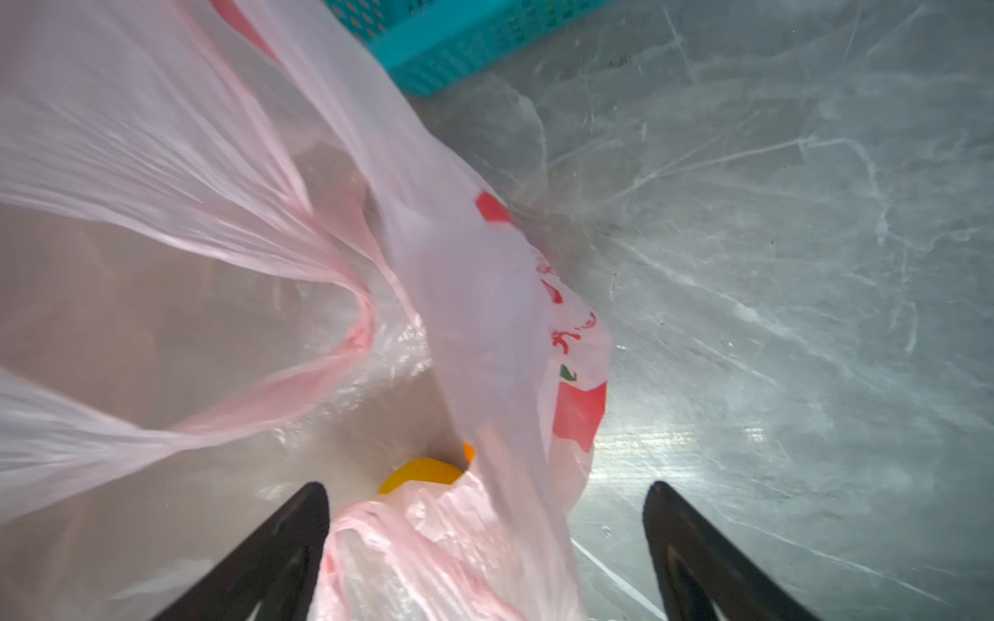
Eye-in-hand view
Operator: Left or right of the gripper: the bag located at (163, 134)?
Robot: left
Operator: After going 300 millimeters forward, am I still short of the teal basket located at (433, 42)? Write 1 for yes and 0 for no.
Robot: 0
Operator: In end-effector terms, how much left/right and up/down until the tool tip points at the teal basket located at (433, 42)? Measure in millimetres.
Robot: left: 22 millimeters, up: 116 millimeters
